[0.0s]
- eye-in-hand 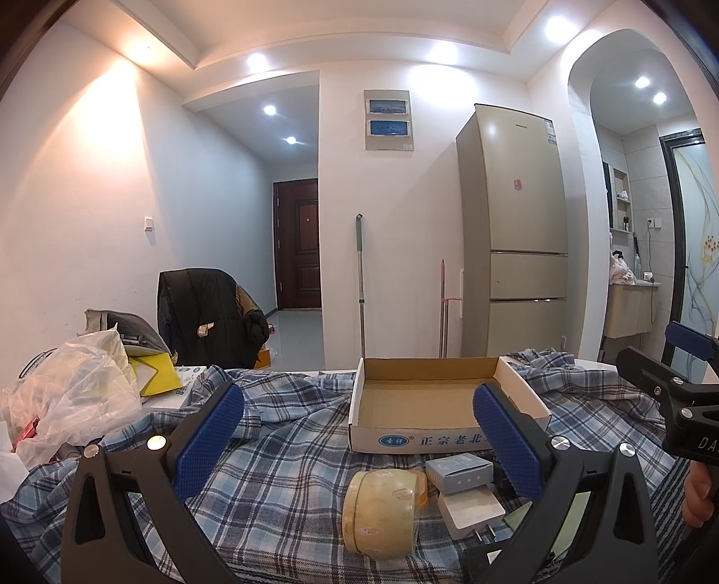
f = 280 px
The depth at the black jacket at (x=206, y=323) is 1.32 meters.
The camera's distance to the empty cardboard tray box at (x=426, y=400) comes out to 0.38 meters.
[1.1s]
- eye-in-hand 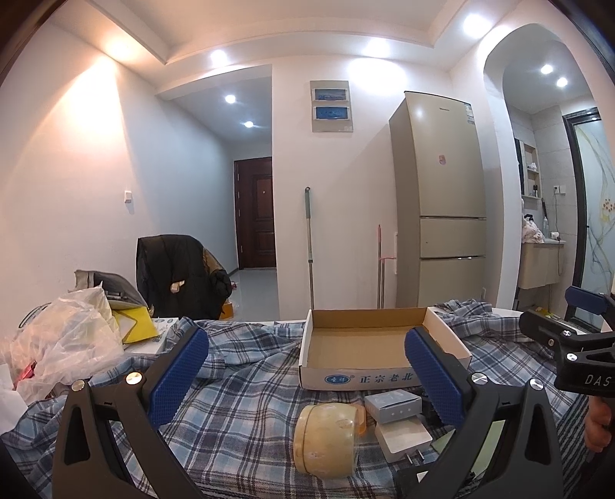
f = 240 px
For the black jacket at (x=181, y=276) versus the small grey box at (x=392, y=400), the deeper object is the black jacket.
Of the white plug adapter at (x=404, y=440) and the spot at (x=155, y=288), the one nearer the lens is the white plug adapter at (x=404, y=440).
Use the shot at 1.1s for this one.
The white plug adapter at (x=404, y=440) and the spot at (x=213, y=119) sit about 3.63 meters from each other.
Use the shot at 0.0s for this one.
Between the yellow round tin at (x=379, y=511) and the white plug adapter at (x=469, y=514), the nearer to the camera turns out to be the yellow round tin.
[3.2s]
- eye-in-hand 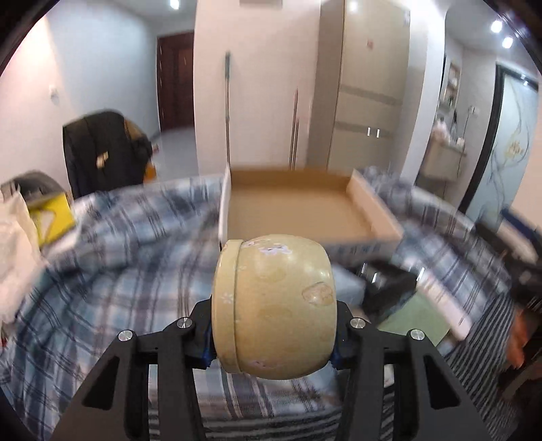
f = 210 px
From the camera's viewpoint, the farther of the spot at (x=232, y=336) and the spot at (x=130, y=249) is the spot at (x=130, y=249).
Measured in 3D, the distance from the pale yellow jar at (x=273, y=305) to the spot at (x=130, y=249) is 0.23 meters.
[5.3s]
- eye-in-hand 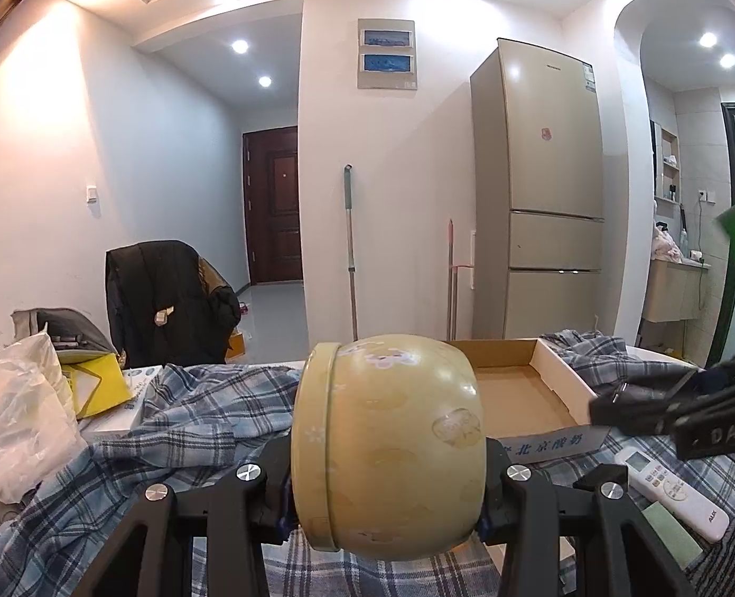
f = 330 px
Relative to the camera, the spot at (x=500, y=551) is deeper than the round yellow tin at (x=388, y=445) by 0.08 meters.
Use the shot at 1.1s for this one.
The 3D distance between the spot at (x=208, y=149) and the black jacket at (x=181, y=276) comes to 2.62 meters.
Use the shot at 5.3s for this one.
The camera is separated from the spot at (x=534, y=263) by 1.26 meters.
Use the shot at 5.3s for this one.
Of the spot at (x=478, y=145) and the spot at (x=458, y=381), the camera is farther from the spot at (x=478, y=145).
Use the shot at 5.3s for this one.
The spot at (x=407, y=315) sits 1.79 meters from the camera.
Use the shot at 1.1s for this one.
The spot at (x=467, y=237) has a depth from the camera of 1.23 meters.
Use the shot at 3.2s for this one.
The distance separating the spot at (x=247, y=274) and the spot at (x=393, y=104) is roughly 1.54 meters.
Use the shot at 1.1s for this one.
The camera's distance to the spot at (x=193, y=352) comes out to 0.09 meters.
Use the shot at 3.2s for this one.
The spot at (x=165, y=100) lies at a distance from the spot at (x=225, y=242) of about 4.38 meters.
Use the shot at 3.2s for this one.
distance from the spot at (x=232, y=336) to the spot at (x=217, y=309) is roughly 0.01 meters
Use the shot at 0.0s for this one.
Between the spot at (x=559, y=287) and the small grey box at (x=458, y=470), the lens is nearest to the small grey box at (x=458, y=470).
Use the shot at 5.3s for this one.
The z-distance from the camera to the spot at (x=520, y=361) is 0.40 meters.
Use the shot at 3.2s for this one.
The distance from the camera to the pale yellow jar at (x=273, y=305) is 0.07 meters.
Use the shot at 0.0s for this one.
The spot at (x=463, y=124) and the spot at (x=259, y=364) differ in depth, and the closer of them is the spot at (x=463, y=124).
